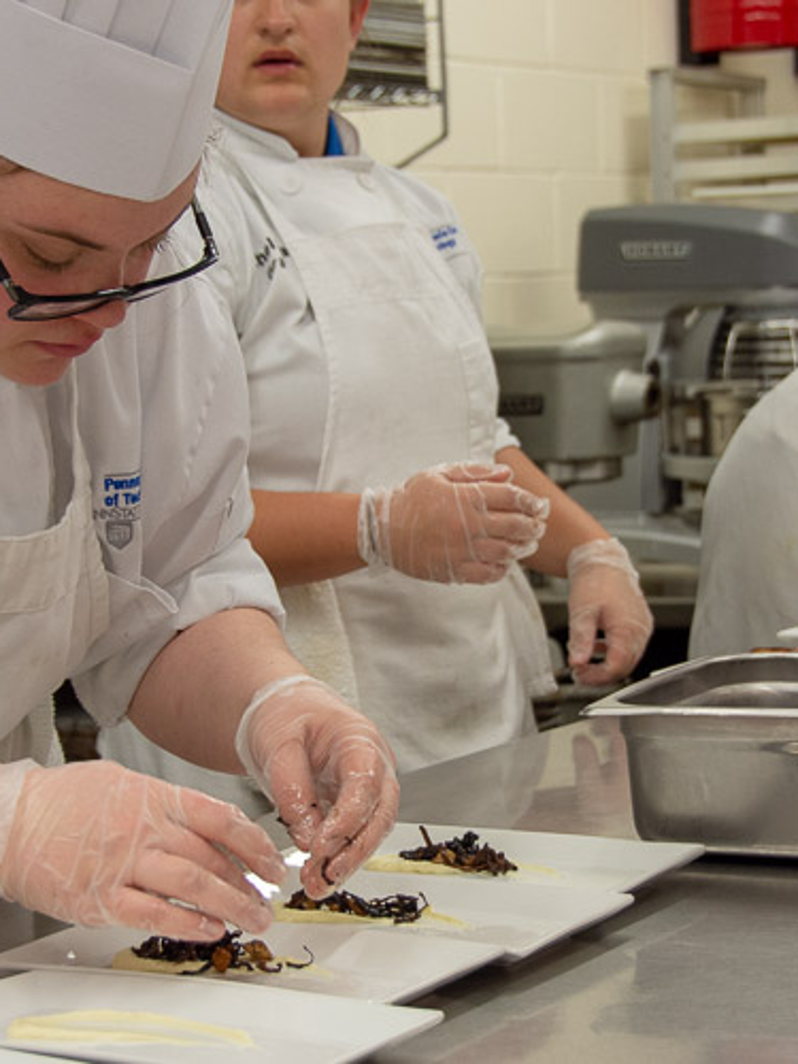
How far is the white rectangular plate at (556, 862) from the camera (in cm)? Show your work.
Edge pixels: (384, 843), (680, 868)
True span ≈ 24.2 cm
Apparent span = √((680 - 384)² + (868 - 843)²) = 297 px
Focal length ≈ 1710 px
Depth = focal length · true span / apparent span = 1710 · 24.2 / 297 = 139.3 cm
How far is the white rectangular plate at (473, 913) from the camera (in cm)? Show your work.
Edge pixels: (348, 882), (624, 909)
True span ≈ 20.5 cm
Apparent span = √((624 - 348)² + (909 - 882)²) = 277 px
Depth = focal length · true span / apparent span = 1710 · 20.5 / 277 = 126.6 cm
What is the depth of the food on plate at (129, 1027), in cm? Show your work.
Edge pixels: (8, 1027), (246, 1033)
True span ≈ 14.4 cm
Apparent span = √((246 - 8)² + (1033 - 1027)²) = 238 px
Depth = focal length · true span / apparent span = 1710 · 14.4 / 238 = 103.5 cm
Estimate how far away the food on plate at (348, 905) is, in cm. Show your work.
Edge pixels: (284, 904), (428, 909)
True span ≈ 10.8 cm
Apparent span = √((428 - 284)² + (909 - 904)²) = 144 px
Depth = focal length · true span / apparent span = 1710 · 10.8 / 144 = 128.2 cm
